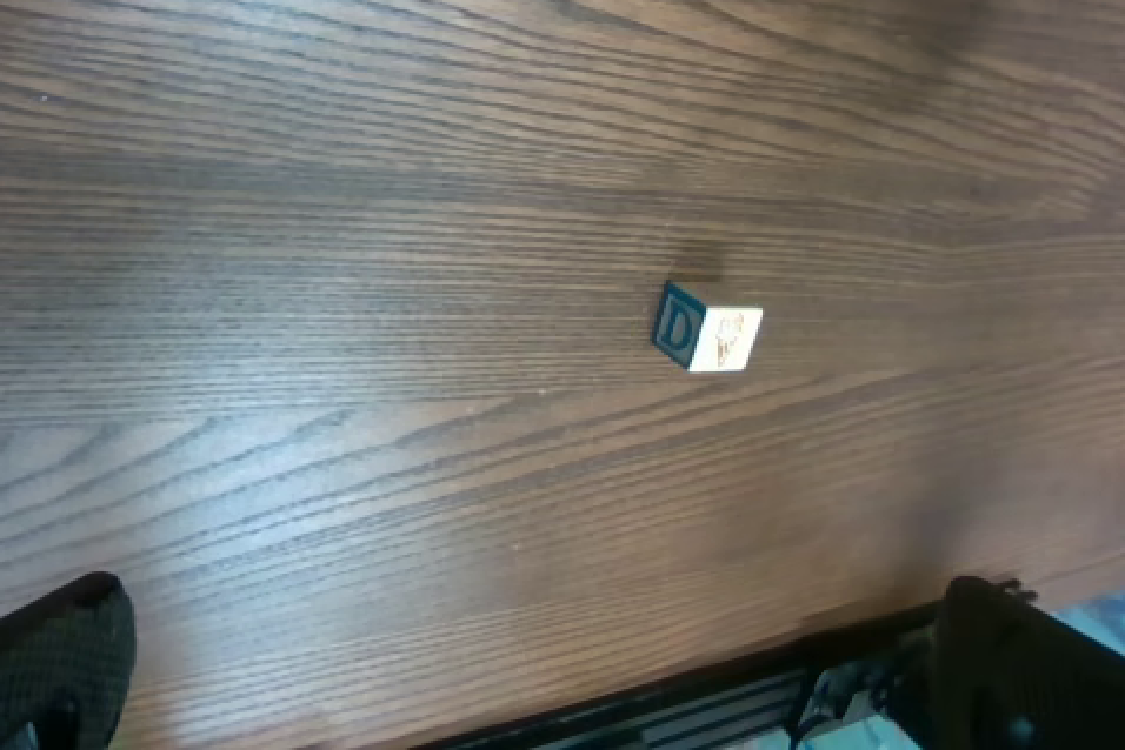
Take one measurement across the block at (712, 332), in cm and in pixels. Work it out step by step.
Actual span ≈ 4.1 cm
Endpoints: (658, 314), (752, 345)
Span in pixels = √((752 - 658)² + (345 - 314)²) = 99 px
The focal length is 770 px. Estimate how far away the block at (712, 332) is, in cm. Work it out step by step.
Distance from the camera = focal length × actual span / span in pixels = 770 × 4.1 / 99 = 31.9 cm
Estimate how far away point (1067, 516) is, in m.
0.61
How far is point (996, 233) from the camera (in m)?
0.41
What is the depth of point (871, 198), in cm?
35.8
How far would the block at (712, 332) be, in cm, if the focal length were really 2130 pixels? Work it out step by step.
Distance from the camera = focal length × actual span / span in pixels = 2130 × 4.1 / 99 = 88.2 cm
